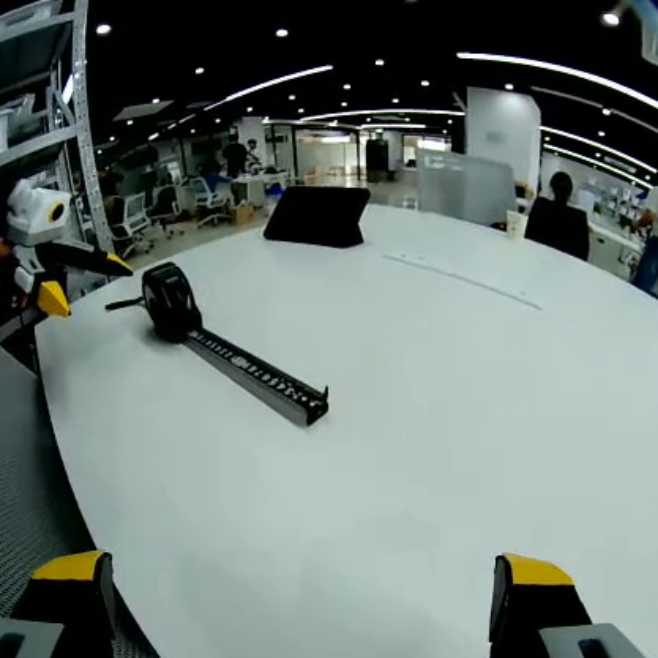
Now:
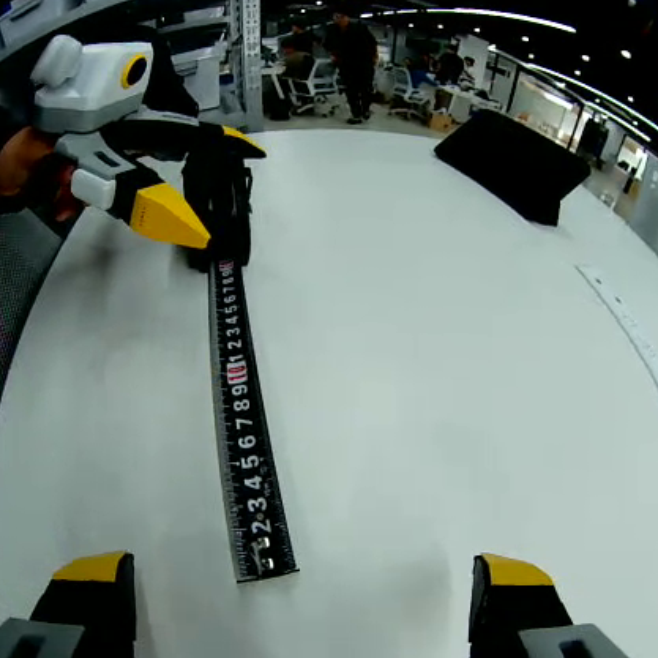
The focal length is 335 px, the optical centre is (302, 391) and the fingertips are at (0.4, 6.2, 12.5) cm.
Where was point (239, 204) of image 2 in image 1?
[169, 298]
